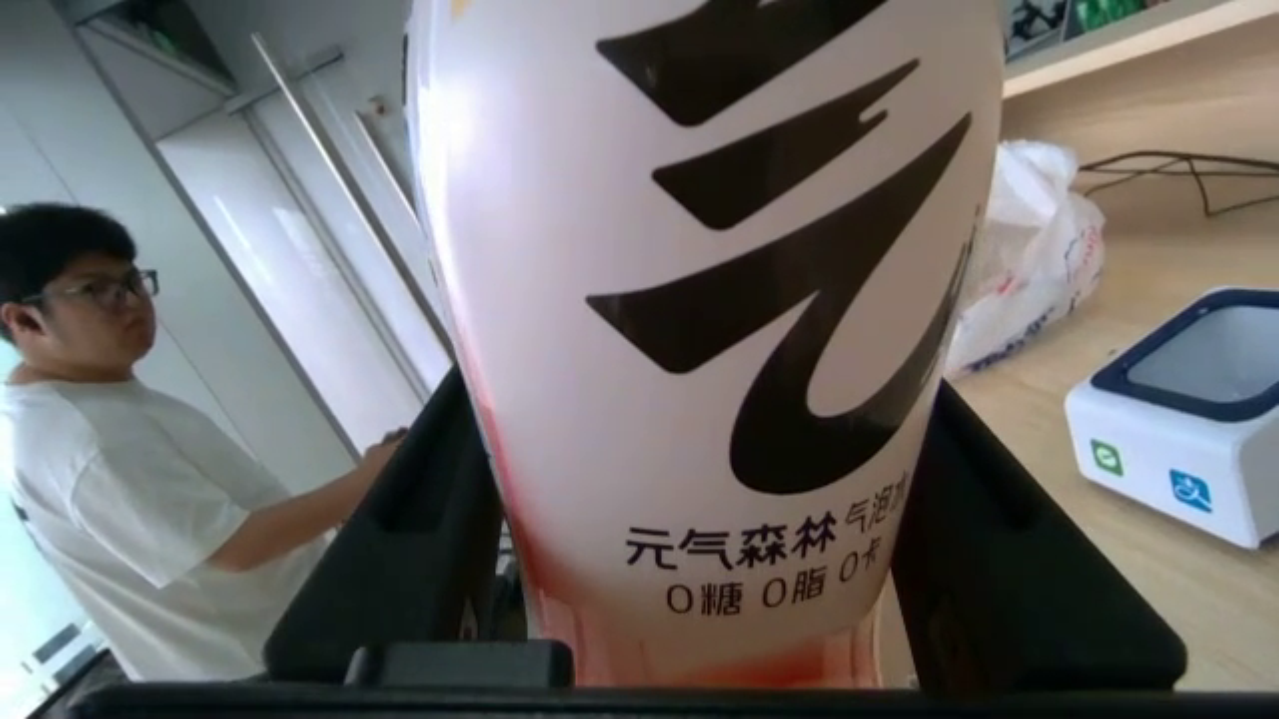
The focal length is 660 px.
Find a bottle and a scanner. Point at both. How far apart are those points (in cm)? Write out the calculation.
Bottle: pixel (704, 162), depth ≈ 5.6 cm
Scanner: pixel (1042, 640), depth ≈ 6.5 cm
Difference across the image ≈ 5.7 cm
Depth difference = 6.5 − 5.6 = 0.9 cm
Distance = √(difference across the image² + depth difference²) = √(5.7² + 0.9²) = 5.8 cm
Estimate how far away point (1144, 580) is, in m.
0.278
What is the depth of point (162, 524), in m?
0.873
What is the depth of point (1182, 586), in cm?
26.5
